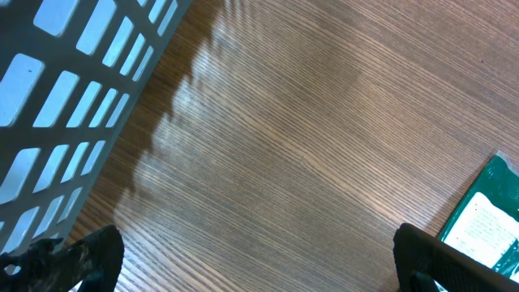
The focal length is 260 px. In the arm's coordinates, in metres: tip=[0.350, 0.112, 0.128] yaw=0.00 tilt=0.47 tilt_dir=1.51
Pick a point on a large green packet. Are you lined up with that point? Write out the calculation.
Large green packet: pixel (480, 230)
Spot straight below the gripper: (253, 186)
Gap right in the picture ≈ 0.213 m
Gap up in the picture ≈ -0.039 m
Picture right, in the arm's axes = (cos(yaw), sin(yaw)) = (cos(0.00), sin(0.00)) = (1.000, 0.000)
Picture up, in the arm's axes = (-sin(yaw), cos(yaw)) = (0.000, 1.000)
Move = gap right × picture right + gap up × picture up = 0.213 × (1.000, 0.000) + (-0.039) × (0.000, 1.000) = (0.213, -0.039) m
New position = tip + move = (0.350, 0.112) + (0.213, -0.039) = (0.563, 0.073) m
Distance to move = √(0.213² + (-0.039)²) = 0.217 m
Lined up (within 0.02 m)? 0.217 ≥ 0.02, so no
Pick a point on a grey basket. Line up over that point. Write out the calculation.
Grey basket: pixel (82, 47)
Spot straight below the gripper: (253, 186)
Gap right in the picture ≈ -0.088 m
Gap up in the picture ≈ 0.083 m
Picture right, in the arm's axes = (cos(yaw), sin(yaw)) = (cos(0.00), sin(0.00)) = (1.000, 0.000)
Picture up, in the arm's axes = (-sin(yaw), cos(yaw)) = (0.000, 1.000)
Move = gap right × picture right + gap up × picture up = -0.088 × (1.000, 0.000) + 0.083 × (0.000, 1.000) = (-0.088, 0.083) m
New position = tip + move = (0.350, 0.112) + (-0.088, 0.083) = (0.262, 0.195) m
Distance to move = √((-0.088)² + 0.083²) = 0.121 m
Already lined up (within 0.02 m)? 0.121 ≥ 0.02, so no
